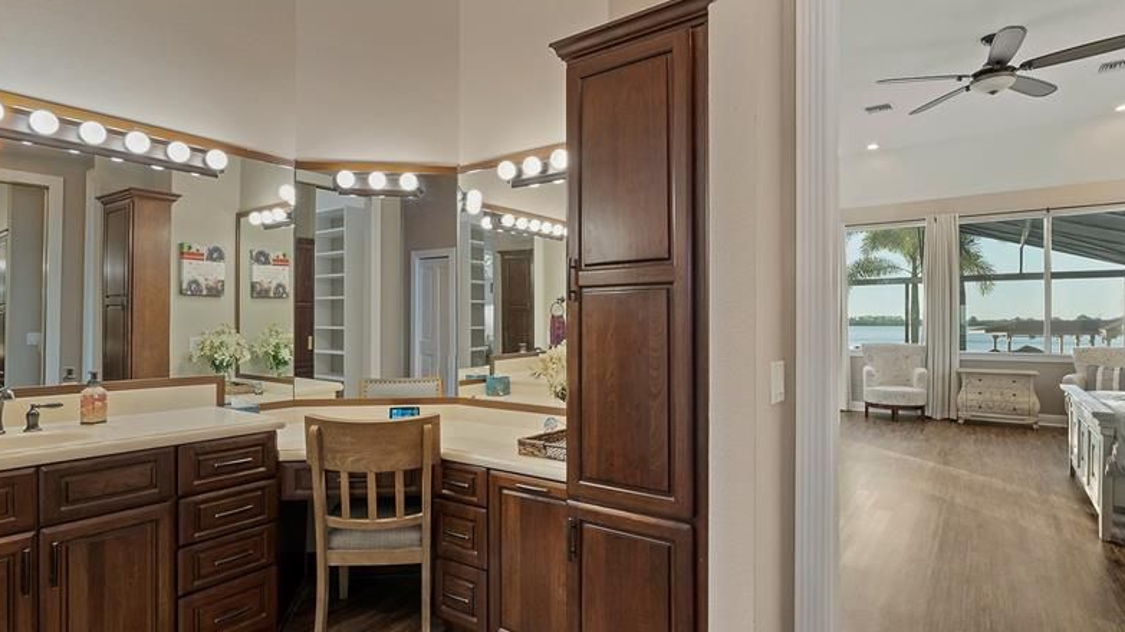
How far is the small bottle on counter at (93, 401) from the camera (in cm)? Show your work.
Opposite edges: (93, 371), (93, 425)
Real size ≈ 22.1 cm
Size in the image = 425 − 371 = 54 px
Focal length ≈ 640 px
Distance from the camera = focal length × real size / size in the image = 640 × 22.1 / 54 = 261.9 cm
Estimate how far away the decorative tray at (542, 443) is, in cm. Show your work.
Opposite edges: (517, 445), (566, 445)
Real size ≈ 19.9 cm
Size in the image = 566 − 517 = 49 px
Distance from the camera = focal length × real size / size in the image = 640 × 19.9 / 49 = 259.9 cm
